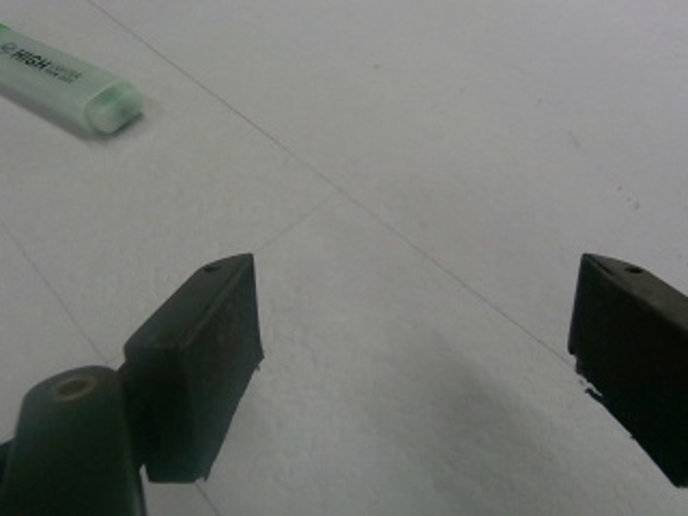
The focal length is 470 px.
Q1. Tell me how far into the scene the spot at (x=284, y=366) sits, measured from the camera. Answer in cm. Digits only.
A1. 13.4

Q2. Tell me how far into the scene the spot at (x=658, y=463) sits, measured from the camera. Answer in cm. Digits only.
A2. 7.4

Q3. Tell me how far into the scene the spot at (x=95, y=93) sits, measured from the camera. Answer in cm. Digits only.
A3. 18.0

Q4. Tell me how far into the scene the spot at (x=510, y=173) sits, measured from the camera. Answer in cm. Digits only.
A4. 17.3

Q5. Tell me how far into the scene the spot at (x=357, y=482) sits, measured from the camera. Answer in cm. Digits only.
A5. 11.7

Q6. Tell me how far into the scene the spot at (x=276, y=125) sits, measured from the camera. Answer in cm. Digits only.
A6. 19.0

